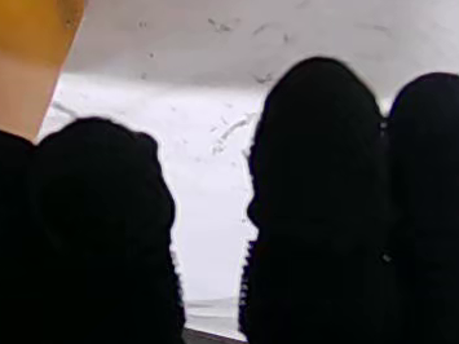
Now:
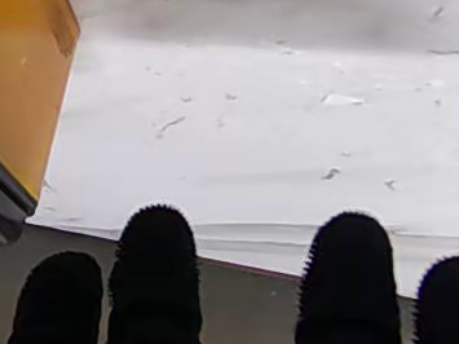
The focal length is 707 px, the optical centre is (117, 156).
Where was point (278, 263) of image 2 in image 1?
out of view
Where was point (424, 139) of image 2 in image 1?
out of view
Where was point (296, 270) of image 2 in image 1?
out of view
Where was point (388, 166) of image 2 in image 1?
out of view
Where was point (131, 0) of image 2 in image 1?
out of view
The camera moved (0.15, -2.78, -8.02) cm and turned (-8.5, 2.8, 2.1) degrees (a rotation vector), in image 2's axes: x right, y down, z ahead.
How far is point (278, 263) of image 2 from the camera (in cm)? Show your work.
Match in image 1: out of view, so can't triangulate
Depth ≈ 45.9 cm
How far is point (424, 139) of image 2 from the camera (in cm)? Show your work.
Match in image 1: out of view, so can't triangulate
Depth ≈ 24.3 cm
